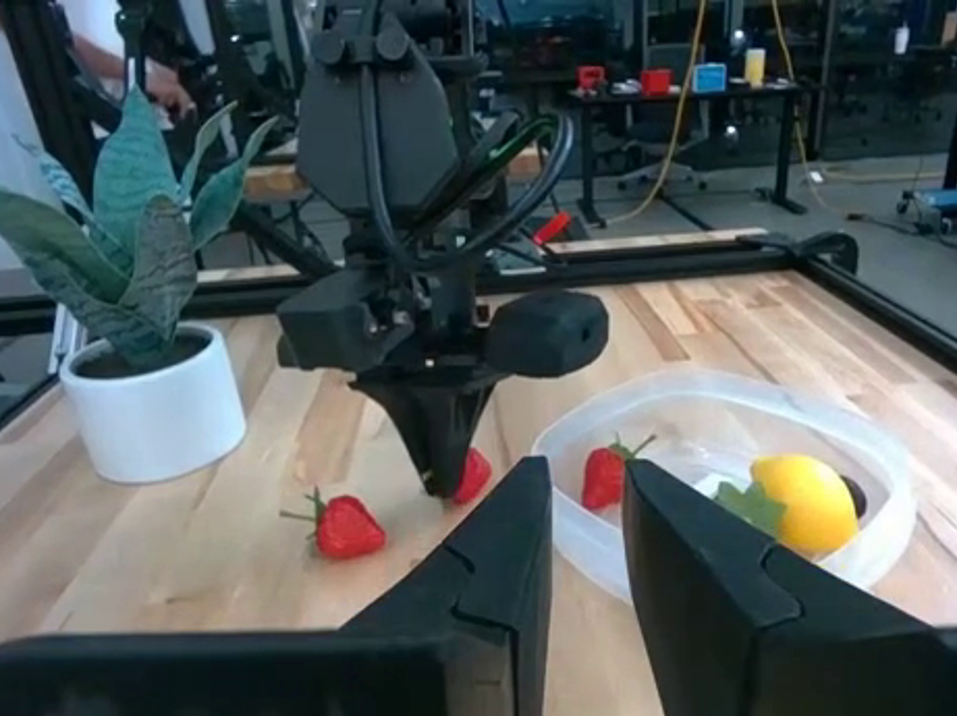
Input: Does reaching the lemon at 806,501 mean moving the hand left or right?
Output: right
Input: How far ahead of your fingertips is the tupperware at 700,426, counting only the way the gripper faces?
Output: about 29.5cm
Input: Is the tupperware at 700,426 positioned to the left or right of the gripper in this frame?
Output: right
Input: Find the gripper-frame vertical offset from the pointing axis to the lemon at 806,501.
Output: 11.3cm down
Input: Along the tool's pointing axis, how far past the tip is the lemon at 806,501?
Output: about 18.0cm
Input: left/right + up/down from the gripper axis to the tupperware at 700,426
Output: 9.1cm to the right and 12.7cm down
